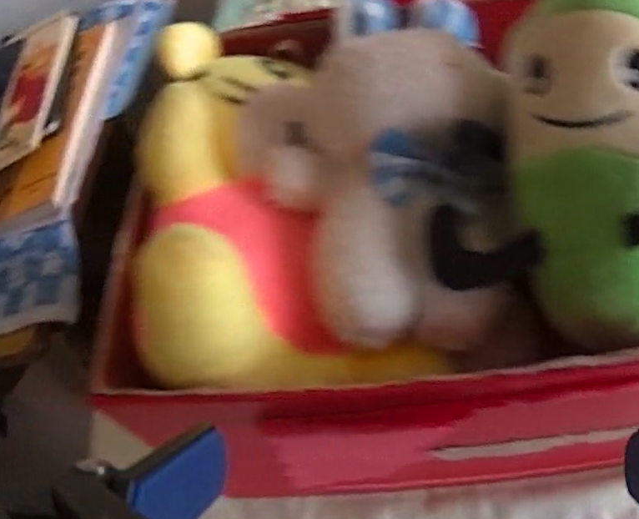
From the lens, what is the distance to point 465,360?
0.204 metres

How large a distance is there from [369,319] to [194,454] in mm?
85

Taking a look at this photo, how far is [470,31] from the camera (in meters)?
0.261

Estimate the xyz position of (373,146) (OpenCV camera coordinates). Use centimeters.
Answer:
(1.7, -3.7, 20.1)

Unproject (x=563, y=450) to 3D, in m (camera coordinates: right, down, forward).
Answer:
(0.093, 0.074, 0.218)

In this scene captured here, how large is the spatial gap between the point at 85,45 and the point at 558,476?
57.3 centimetres

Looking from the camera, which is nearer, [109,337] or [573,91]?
[573,91]

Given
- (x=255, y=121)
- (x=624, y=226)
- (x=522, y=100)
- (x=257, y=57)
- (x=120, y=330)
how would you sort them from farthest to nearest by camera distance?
(x=257, y=57) → (x=255, y=121) → (x=120, y=330) → (x=522, y=100) → (x=624, y=226)

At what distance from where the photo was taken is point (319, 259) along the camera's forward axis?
0.198m

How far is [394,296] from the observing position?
7.57 inches

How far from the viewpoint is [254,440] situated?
20.6 centimetres

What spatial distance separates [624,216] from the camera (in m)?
0.161

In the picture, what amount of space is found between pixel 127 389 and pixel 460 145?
5.37 inches

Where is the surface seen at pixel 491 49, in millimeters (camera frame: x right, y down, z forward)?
(81, -103, 280)

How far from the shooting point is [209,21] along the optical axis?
2.381 feet

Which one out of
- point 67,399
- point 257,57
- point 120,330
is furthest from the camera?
point 67,399

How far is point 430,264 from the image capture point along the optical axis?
0.189 m

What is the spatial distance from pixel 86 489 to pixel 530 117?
0.159m

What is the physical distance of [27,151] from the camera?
1.533 feet

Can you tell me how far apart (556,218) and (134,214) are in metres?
0.149

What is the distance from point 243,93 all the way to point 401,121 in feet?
0.244

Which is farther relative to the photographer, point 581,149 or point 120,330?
point 120,330

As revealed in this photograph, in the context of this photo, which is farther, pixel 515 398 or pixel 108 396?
pixel 108 396
